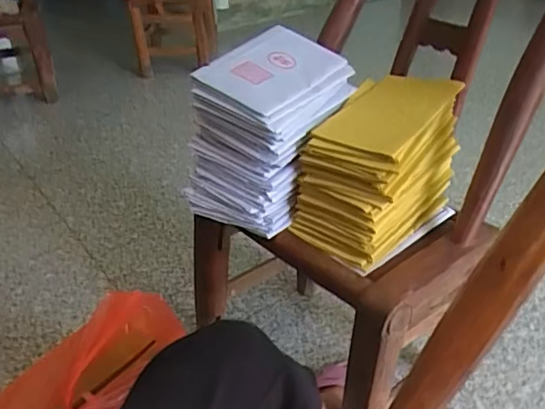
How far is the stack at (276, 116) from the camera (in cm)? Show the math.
Endpoints: (292, 30), (200, 216)
Physical size ≈ 29.3 cm
Apparent size = √((292 - 200)² + (216 - 30)²) = 208 px
Focal length ≈ 540 px
Depth = focal length · physical size / apparent size = 540 · 29.3 / 208 = 76.1 cm
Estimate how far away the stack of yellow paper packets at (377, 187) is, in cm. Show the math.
Endpoints: (367, 80), (366, 274)
Physical size ≈ 26.6 cm
Apparent size = √((367 - 366)² + (274 - 80)²) = 194 px
Depth = focal length · physical size / apparent size = 540 · 26.6 / 194 = 74.0 cm
